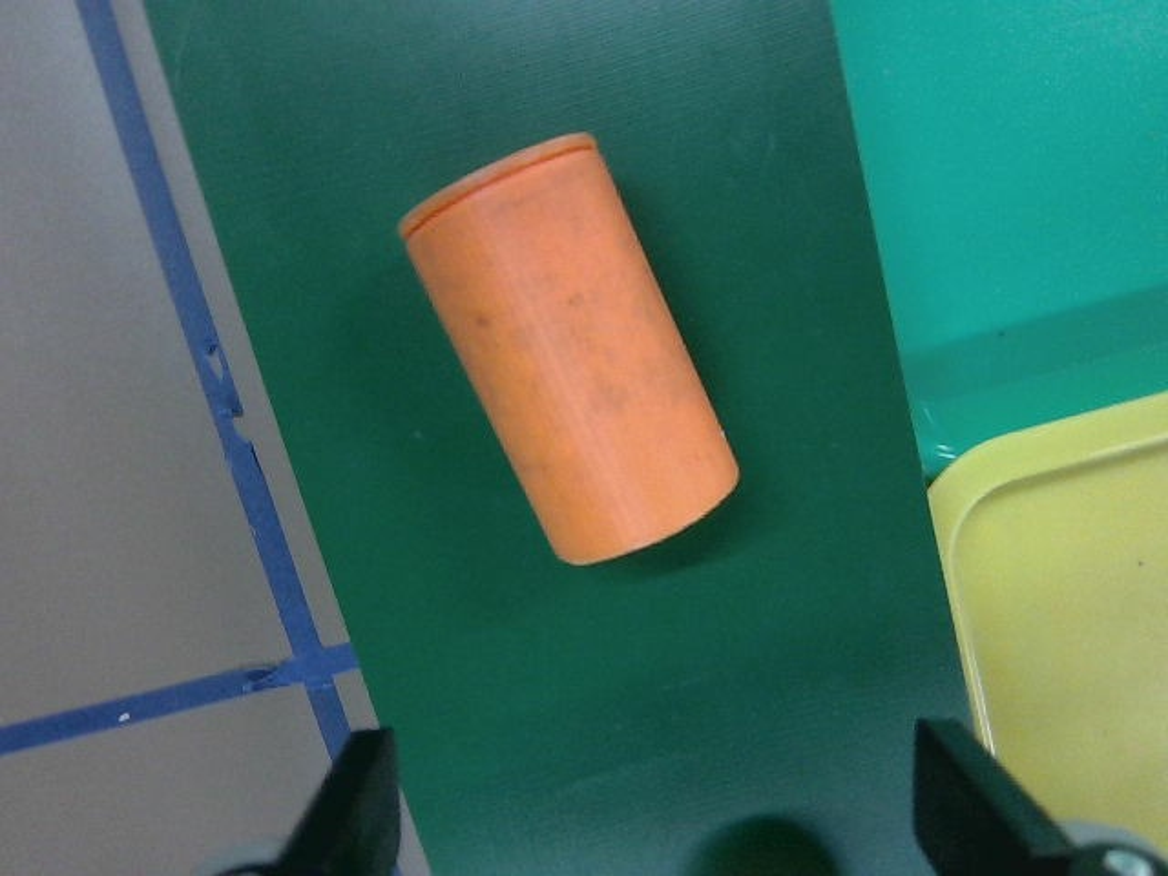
I'd like to know the width of the orange cylinder near (570,349).
a. 2.5cm
b. 8.1cm
c. 4.4cm
d. 14.7cm
c
What's the distance from my viewpoint to the orange cylinder near (570,349)?
a. 33.5cm
b. 16.8cm
b
